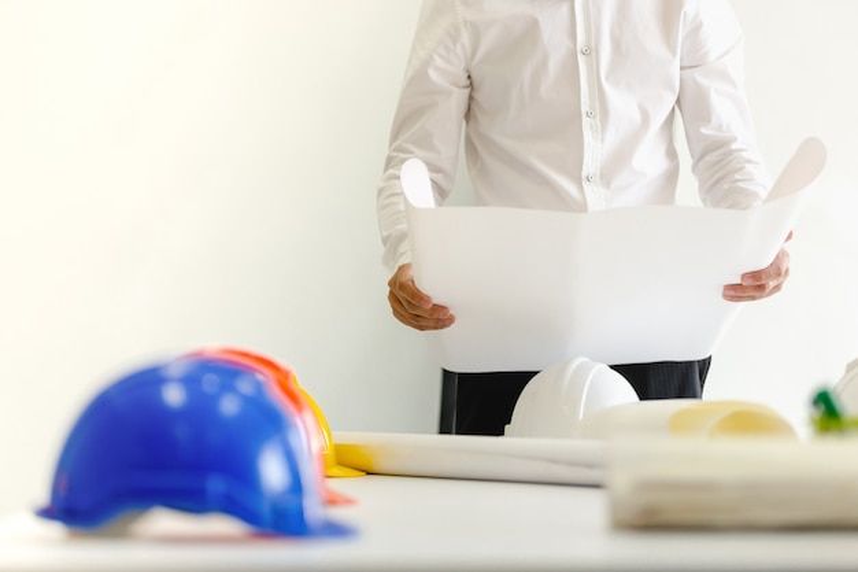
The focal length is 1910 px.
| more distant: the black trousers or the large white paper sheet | black trousers |
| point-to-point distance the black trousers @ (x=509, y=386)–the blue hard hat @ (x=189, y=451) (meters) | 1.49 |
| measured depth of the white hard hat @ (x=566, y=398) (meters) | 2.34 |
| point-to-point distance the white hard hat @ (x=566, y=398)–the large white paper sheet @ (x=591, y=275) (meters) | 0.31 |
